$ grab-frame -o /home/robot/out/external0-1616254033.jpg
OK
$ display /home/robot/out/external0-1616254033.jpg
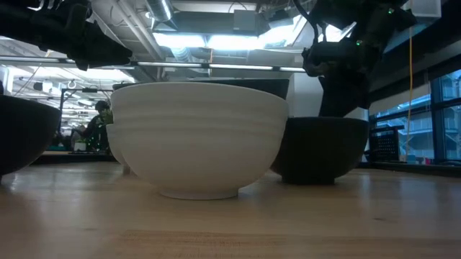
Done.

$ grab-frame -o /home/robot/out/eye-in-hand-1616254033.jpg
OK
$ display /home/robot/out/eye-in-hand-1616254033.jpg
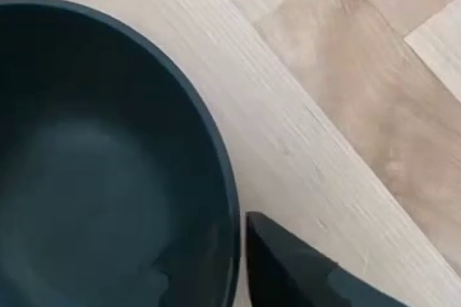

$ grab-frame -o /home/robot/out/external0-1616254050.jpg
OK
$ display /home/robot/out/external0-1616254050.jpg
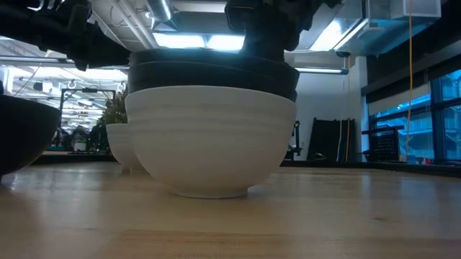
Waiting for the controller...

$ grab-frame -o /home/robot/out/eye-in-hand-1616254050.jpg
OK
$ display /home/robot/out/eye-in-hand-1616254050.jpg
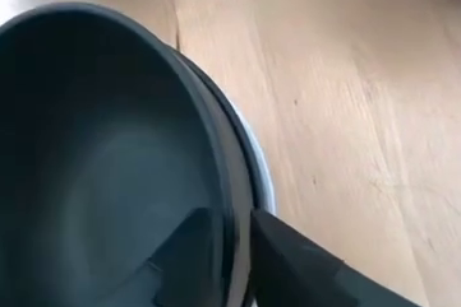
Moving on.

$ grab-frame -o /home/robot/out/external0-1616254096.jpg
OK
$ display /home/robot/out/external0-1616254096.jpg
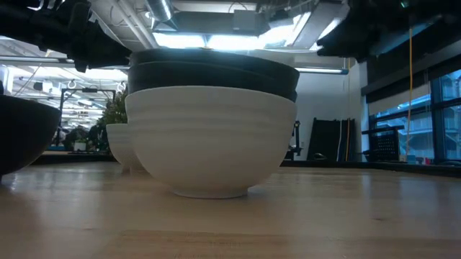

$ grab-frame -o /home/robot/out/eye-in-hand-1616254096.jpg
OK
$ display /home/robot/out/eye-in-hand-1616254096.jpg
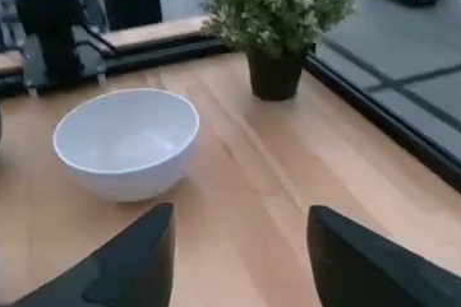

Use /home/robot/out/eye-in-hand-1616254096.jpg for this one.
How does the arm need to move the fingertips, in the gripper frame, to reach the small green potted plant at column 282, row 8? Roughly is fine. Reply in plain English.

Move the gripper 87 mm to the right, 52 mm up and 411 mm forward.

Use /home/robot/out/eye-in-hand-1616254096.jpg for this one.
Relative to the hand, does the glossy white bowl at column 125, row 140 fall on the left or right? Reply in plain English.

The answer is left.

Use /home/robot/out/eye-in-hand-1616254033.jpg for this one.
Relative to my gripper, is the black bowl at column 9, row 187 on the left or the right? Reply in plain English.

Looks like left.

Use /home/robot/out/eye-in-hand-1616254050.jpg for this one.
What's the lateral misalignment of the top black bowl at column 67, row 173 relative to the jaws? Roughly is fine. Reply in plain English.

64 mm to the left.

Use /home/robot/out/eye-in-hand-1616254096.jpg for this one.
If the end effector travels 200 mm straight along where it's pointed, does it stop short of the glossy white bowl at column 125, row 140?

Yes

